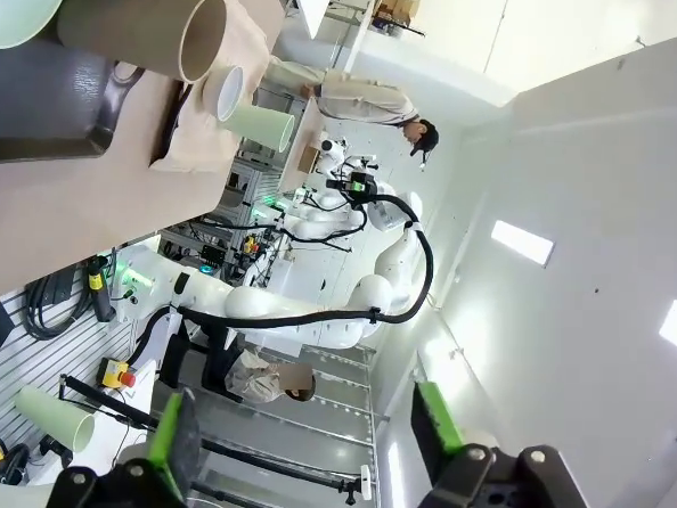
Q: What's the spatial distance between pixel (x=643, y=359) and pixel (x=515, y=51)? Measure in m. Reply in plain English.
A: Straight line: 3.63 m.
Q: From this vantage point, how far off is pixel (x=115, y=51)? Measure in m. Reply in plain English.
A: Roughly 0.30 m from the viewpoint.
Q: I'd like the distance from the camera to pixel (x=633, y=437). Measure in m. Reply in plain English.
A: Somewhere near 1.42 m.
